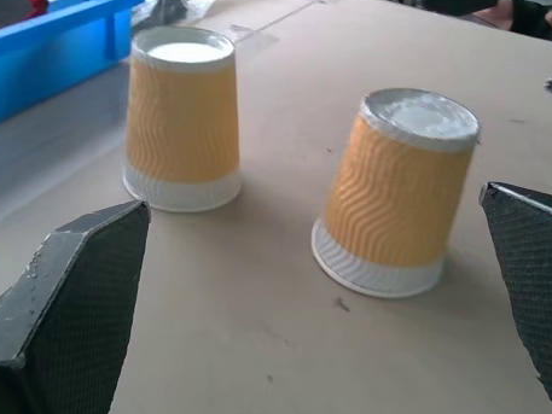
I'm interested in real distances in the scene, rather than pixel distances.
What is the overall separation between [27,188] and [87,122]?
0.086 meters

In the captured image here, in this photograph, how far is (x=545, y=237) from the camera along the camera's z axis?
78 mm

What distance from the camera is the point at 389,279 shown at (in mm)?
233

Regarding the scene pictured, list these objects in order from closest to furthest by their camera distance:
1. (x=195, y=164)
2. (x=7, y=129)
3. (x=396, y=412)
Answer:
1. (x=396, y=412)
2. (x=195, y=164)
3. (x=7, y=129)

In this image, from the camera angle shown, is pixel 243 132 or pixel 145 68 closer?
pixel 145 68

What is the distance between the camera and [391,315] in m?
0.228

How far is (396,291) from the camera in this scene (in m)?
0.237

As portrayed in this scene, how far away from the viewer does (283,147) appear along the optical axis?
336 millimetres

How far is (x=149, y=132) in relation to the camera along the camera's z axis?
250 mm

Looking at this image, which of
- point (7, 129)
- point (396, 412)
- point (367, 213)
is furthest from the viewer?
point (7, 129)

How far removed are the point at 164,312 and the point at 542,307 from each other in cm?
16.3

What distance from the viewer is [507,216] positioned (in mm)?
89

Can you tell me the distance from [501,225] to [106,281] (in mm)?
73

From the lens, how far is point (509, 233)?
89 millimetres

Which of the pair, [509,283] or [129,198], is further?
[129,198]

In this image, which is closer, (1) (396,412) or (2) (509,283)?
(2) (509,283)

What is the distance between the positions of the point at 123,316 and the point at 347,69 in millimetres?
420

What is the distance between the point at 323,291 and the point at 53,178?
171 millimetres

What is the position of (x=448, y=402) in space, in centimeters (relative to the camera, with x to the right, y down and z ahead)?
(6.9, 7.8, 19.3)

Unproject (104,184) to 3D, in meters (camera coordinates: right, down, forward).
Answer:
(-0.101, -0.014, 0.280)

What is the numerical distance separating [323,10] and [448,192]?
1.551ft

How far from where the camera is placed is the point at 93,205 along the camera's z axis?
0.262 meters

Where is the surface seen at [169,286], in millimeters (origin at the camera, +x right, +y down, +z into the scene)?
(-49, 37, 224)
